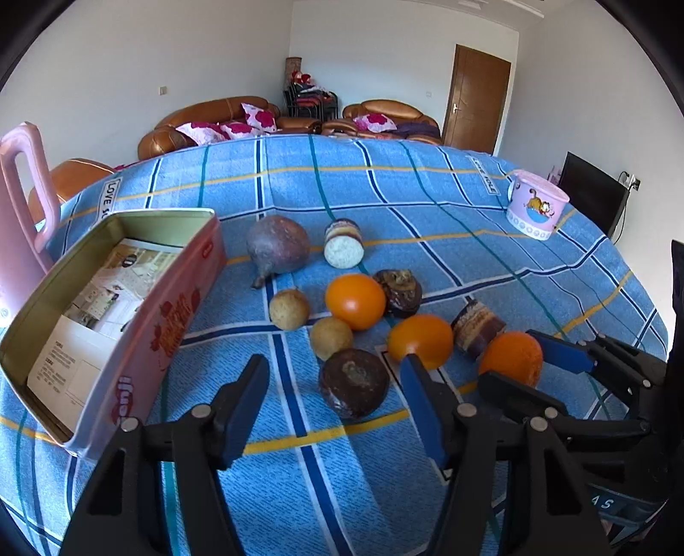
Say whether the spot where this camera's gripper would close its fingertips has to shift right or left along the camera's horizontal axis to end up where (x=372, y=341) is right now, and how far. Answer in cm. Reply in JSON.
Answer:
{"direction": "right", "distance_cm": 2.4}

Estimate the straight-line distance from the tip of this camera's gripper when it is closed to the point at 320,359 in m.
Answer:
0.023

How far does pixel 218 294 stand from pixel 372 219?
0.184 metres

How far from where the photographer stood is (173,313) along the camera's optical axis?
14.2 centimetres

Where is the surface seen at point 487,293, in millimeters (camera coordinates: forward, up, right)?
(204, -1, 136)

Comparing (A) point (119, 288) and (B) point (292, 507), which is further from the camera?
(A) point (119, 288)

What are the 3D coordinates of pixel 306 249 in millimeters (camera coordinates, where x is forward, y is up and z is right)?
(192, 32, -21)

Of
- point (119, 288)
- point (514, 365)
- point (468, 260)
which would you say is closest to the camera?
point (514, 365)

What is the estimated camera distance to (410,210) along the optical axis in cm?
30.3

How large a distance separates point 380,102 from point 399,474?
400.0cm

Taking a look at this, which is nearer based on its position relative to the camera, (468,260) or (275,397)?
(275,397)

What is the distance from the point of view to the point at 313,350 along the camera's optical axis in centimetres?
14.7

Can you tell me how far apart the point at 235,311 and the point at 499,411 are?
7.43 inches

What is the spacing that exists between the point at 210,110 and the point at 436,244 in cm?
281.7

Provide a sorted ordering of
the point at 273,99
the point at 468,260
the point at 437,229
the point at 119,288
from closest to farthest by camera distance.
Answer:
the point at 119,288 → the point at 468,260 → the point at 437,229 → the point at 273,99

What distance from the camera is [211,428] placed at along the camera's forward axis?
66 millimetres

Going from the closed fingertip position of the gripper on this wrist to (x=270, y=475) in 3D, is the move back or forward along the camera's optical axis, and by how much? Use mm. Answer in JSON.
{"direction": "back", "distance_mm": 30}

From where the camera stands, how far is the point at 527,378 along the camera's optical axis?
0.110 meters

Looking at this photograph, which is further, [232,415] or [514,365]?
[514,365]

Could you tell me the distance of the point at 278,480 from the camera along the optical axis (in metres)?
0.099

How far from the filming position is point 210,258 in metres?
0.184

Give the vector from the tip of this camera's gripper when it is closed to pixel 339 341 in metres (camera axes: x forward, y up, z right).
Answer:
(0.012, 0.008, 0.003)

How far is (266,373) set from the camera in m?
0.108

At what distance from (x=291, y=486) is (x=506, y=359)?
0.422 ft

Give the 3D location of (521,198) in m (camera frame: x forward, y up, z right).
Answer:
(0.297, 0.140, 0.278)

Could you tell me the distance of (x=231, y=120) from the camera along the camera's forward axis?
2.143m

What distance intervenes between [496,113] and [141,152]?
4.554m
